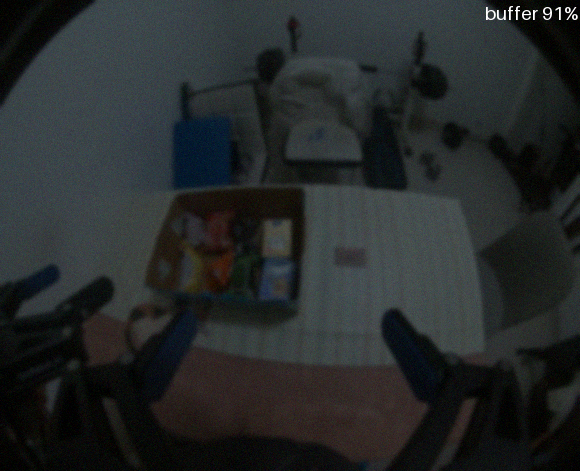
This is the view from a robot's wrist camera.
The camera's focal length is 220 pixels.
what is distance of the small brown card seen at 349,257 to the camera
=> 51.5 cm
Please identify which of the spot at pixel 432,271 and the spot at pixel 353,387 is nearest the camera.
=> The spot at pixel 353,387
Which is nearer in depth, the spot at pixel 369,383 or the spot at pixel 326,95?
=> The spot at pixel 369,383
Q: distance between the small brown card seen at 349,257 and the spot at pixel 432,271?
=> 22.2 cm
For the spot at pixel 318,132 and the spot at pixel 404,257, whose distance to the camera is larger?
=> The spot at pixel 318,132
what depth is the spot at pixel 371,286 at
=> 47.7 cm
